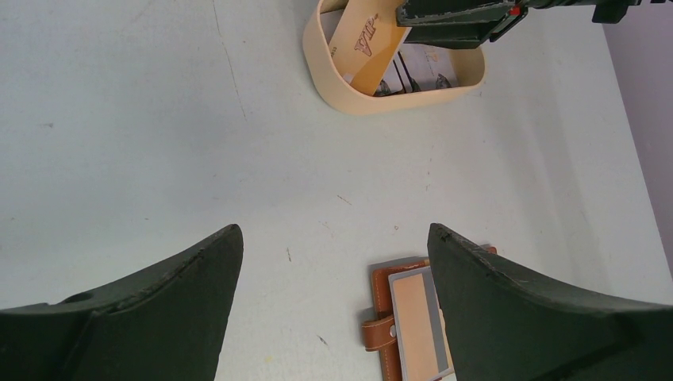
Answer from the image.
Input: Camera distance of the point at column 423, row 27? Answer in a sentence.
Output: It's roughly 0.286 m from the lens.
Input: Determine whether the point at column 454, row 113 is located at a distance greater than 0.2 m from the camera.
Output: Yes.
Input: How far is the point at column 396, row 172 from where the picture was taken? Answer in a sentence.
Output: It's roughly 0.325 m from the lens.
